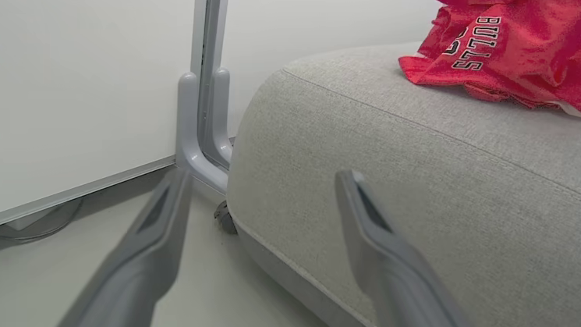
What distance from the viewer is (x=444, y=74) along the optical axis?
1.226 feet

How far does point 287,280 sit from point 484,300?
248 mm

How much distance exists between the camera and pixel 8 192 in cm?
50.6

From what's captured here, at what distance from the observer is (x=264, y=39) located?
78.1 centimetres

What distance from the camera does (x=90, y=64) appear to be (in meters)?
0.52

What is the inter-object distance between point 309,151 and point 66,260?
1.372ft

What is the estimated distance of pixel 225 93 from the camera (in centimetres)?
75.0

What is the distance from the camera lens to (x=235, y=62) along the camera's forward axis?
74.7 centimetres

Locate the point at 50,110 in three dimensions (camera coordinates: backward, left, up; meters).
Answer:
(-0.502, 0.328, 0.073)

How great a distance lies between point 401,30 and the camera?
4.161 ft

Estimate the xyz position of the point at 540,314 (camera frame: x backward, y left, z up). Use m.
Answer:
(-0.292, -0.188, -0.114)

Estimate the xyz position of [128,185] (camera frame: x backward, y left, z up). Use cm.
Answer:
(-74.3, 32.1, -4.3)

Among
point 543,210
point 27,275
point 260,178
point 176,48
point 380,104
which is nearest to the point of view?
point 543,210

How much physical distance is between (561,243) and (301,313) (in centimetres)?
36.7

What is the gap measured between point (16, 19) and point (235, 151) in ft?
1.00

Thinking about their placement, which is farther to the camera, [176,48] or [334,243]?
[176,48]

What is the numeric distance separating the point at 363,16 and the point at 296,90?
719 millimetres

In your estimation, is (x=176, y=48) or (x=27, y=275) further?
(x=176, y=48)

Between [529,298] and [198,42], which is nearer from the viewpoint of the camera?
[529,298]

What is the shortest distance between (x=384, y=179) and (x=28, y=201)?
0.50m

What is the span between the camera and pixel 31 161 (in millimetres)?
513

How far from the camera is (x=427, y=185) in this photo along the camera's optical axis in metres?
0.33

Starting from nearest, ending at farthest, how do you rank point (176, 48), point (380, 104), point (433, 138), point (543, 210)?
point (543, 210) → point (433, 138) → point (380, 104) → point (176, 48)
